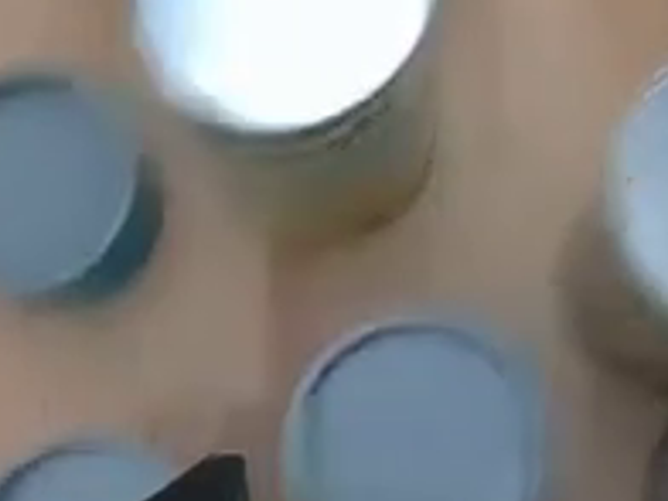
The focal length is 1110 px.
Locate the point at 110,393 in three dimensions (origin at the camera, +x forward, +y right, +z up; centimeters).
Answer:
(32.8, -6.6, -4.3)

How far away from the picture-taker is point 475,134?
13.19 inches

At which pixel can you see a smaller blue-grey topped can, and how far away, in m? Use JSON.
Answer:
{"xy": [414, 444], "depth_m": 0.265}

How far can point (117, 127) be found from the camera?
0.313 meters

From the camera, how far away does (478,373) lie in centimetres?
26.5

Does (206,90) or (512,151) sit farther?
(512,151)

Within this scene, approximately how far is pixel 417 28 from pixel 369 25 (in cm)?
1.0

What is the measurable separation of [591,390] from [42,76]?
0.180 meters

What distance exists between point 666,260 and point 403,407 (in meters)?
0.075

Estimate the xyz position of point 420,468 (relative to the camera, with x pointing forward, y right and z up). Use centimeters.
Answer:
(26.3, 2.1, -5.3)

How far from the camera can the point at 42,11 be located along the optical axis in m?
0.359

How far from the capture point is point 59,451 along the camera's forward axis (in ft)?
0.890

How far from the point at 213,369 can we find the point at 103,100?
0.272 feet

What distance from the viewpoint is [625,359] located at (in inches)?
12.36

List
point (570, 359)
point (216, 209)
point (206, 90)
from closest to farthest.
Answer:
point (206, 90), point (570, 359), point (216, 209)

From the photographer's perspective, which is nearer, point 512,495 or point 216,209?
point 512,495

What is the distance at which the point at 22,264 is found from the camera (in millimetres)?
311

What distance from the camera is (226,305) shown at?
33.0 cm
